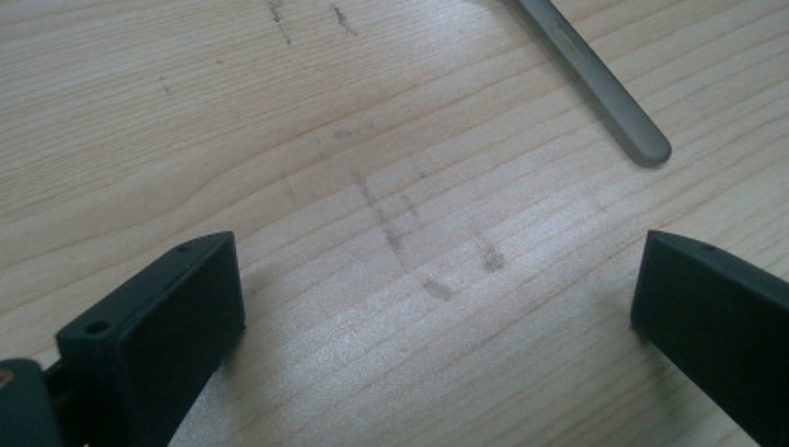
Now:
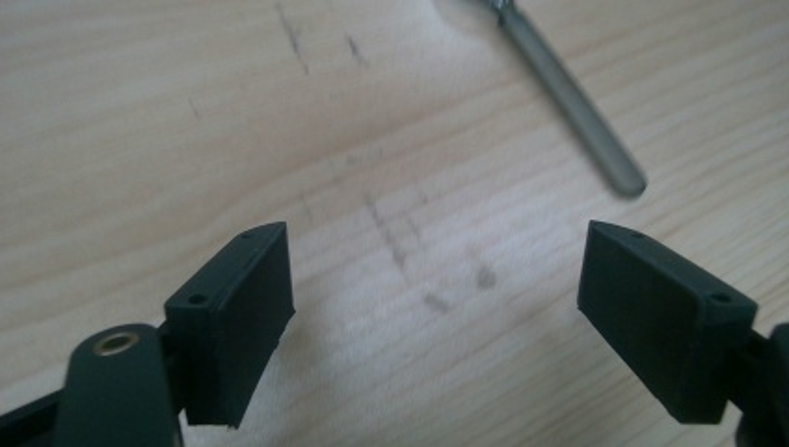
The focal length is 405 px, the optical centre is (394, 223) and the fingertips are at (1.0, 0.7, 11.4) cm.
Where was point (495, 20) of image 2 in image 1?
out of view
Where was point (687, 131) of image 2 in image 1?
[712, 93]
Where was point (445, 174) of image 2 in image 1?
[444, 146]
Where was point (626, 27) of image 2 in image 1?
out of view
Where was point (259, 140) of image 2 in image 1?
[236, 116]
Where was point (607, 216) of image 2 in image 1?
[629, 188]
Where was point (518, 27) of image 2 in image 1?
out of view
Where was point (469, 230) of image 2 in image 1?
[473, 206]
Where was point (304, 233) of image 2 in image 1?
[286, 215]
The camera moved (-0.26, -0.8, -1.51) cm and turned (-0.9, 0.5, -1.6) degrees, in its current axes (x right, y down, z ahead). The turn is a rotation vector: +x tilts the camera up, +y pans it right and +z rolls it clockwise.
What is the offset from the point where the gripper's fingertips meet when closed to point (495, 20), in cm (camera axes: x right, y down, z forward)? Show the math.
In image 1: out of view, so can't triangulate
Depth by eye ~ 16.7 cm
Right of the camera = (x - centre x) * depth / focal length = (495 - 394) * 16.7 / 405 = 4.2 cm
Down from the camera = (y - centre y) * depth / focal length = (20 - 223) * 16.7 / 405 = -8.4 cm
Offset = (right, down, depth) - fingertips = (4.2, -8.4, 16.7) - (1.0, 0.7, 11.4) = (3.2, -9.1, 5.3) cm
Would the fingertips close on that exact spot? no
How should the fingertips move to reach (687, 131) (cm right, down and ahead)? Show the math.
In image 1: (712, 93)
Lens distortion: small
Without the rotation = (712, 93) rotated by (0.9, -0.5, 1.6) degrees = (711, 96)
Shift in y = 96 - 131 = -35 px
Pixels from centre = 96 - 223 = -127 px
Depth = (focal length * move down - pixels from centre * move ahead) / shift = (405 * (-0.8) - (-127) * (-1.51)) / (-35) = (-324 - 191.77) / (-35) = -515.77 / (-35) = 14.7 cm
Right of the camera = (x - centre x) * depth / focal length = (687 - 394) * 14.7 / 405 = 10.6 cm
Down from the camera = (y - centre y) * depth / focal length = (131 - 223) * 14.7 / 405 = -3.3 cm
Offset = (right, down, depth) - fingertips = (10.6, -3.3, 14.7) - (1.0, 0.7, 11.4) = (9.6, -4.0, 3.3) cm
Would the fingertips close on that exact spot? no
